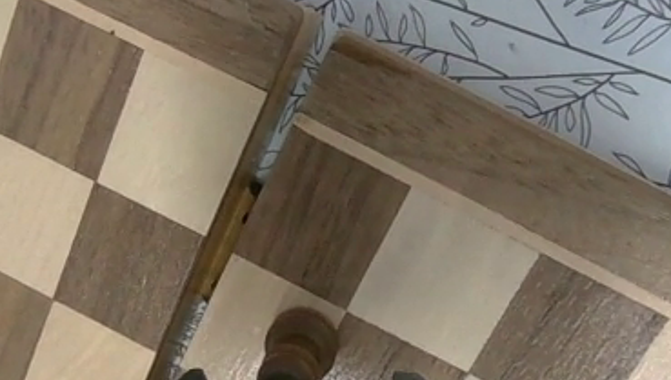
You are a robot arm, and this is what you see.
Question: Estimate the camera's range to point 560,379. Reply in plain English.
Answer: By my estimate, point 560,379 is 167 millimeters from the camera.

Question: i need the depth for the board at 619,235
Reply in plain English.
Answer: The estimated depth of the board at 619,235 from the camera is 161 millimeters.

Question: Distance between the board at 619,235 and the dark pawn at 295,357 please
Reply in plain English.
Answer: Measured in 3D, the distance from the board at 619,235 to the dark pawn at 295,357 is 70 millimeters.

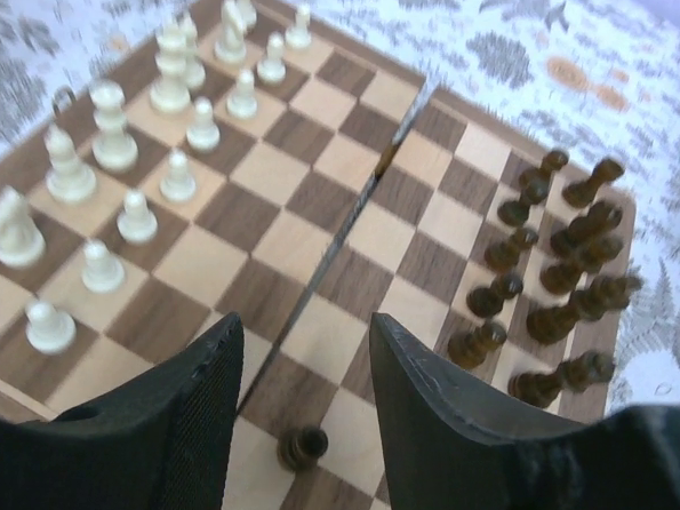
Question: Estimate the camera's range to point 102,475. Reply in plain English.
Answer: By my estimate, point 102,475 is 48 millimeters from the camera.

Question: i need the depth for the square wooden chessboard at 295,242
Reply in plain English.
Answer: The estimated depth of the square wooden chessboard at 295,242 from the camera is 224 millimeters.

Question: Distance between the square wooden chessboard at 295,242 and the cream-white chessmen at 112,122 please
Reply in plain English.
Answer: Measured in 3D, the distance from the square wooden chessboard at 295,242 to the cream-white chessmen at 112,122 is 91 millimeters.

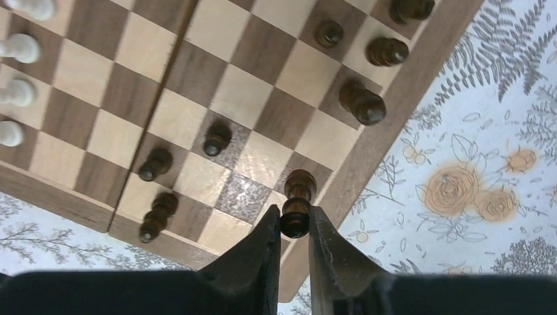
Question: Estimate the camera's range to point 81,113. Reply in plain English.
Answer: By my estimate, point 81,113 is 221 millimeters from the camera.

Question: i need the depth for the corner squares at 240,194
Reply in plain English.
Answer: The estimated depth of the corner squares at 240,194 from the camera is 236 millimeters.

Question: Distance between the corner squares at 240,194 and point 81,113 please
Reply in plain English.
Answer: Measured in 3D, the distance from the corner squares at 240,194 to point 81,113 is 110 millimeters.

